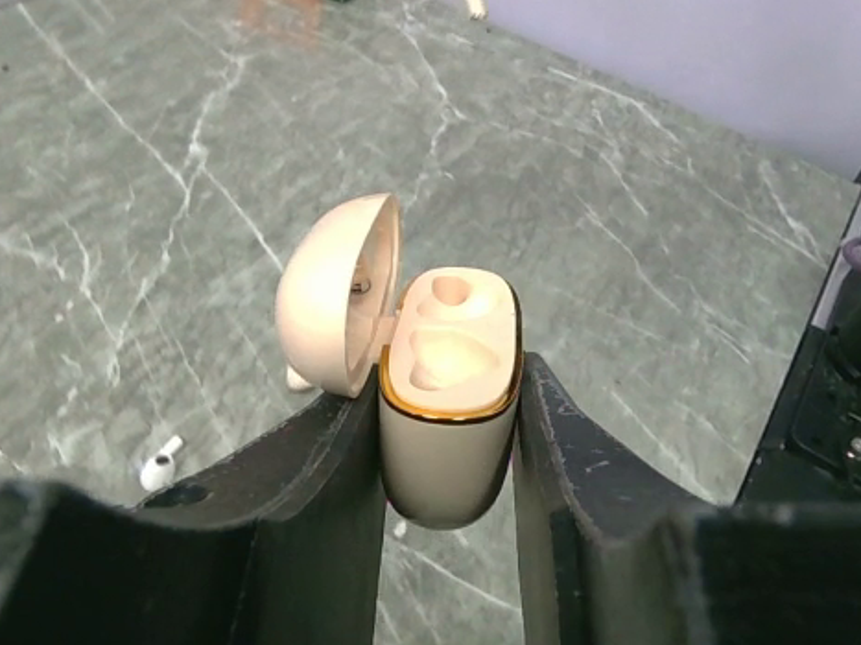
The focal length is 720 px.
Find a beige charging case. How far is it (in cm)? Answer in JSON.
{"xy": [445, 349], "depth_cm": 12.2}
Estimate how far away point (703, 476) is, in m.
0.395
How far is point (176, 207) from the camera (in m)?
0.479
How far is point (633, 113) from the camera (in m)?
0.675
